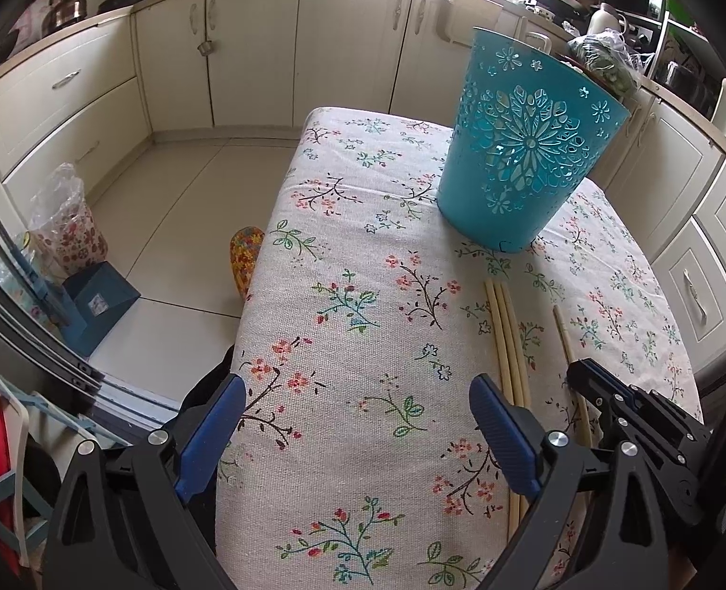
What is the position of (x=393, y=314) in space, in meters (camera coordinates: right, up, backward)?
(0.019, -0.012, -0.174)

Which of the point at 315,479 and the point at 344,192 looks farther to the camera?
the point at 344,192

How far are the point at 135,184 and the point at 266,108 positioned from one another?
62.8cm

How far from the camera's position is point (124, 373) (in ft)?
1.601

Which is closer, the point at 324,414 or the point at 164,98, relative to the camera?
the point at 324,414

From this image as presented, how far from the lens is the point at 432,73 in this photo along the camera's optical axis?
31.37 inches

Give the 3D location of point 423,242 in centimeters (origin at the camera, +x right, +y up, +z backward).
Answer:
(4.6, 4.0, -21.5)

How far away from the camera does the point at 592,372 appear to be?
0.143m

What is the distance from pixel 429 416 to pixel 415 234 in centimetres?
13.4

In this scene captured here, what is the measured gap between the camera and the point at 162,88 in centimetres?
79.1

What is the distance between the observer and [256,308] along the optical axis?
6.30 inches

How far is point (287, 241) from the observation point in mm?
192

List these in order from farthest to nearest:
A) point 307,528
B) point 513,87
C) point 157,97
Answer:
1. point 157,97
2. point 513,87
3. point 307,528

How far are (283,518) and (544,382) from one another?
0.568 feet

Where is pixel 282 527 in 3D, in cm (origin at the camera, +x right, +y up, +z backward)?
(-3.5, -10.4, -9.6)

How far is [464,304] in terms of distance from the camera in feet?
0.616

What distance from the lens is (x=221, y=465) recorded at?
108 mm

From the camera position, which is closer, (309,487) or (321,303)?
(309,487)

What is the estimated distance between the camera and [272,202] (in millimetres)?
854

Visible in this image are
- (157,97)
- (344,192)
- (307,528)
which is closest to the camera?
(307,528)

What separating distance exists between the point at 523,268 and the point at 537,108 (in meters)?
0.135

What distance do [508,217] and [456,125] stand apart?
0.265 ft

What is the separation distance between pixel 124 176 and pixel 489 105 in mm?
1402
